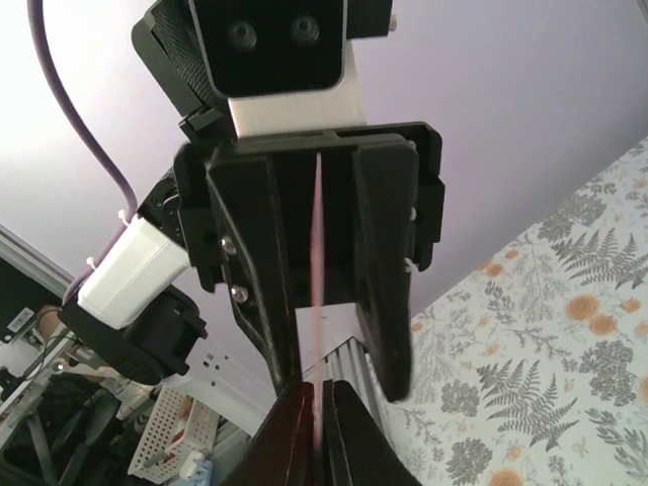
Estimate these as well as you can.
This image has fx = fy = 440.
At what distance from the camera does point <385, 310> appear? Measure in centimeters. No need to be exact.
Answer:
Its depth is about 11 centimeters.
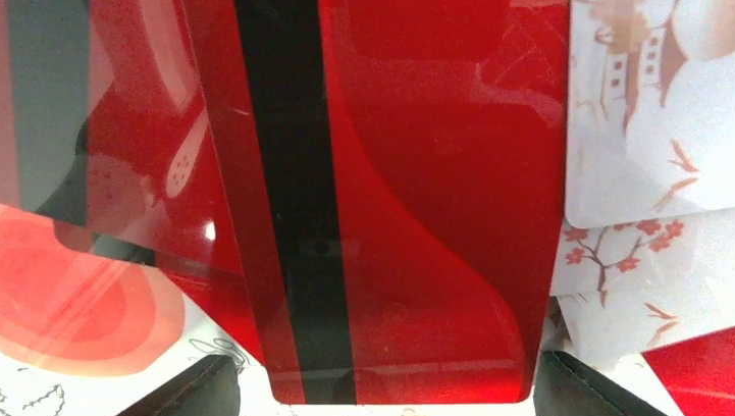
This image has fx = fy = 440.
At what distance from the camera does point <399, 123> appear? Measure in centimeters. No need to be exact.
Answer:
Its depth is about 6 centimeters.
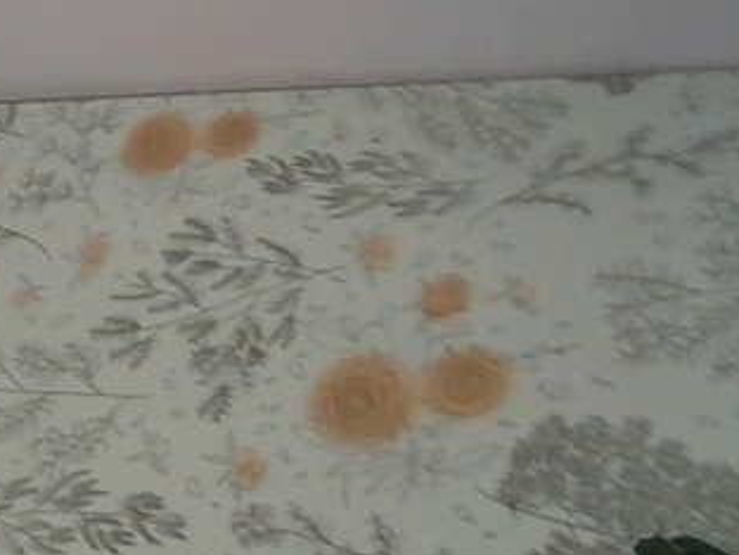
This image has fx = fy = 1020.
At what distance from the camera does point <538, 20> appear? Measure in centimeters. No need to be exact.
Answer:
Its depth is about 45 centimeters.
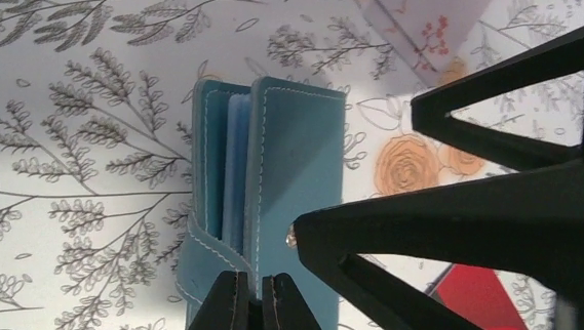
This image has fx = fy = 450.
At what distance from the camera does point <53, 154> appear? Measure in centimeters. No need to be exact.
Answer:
Its depth is about 15 centimeters.
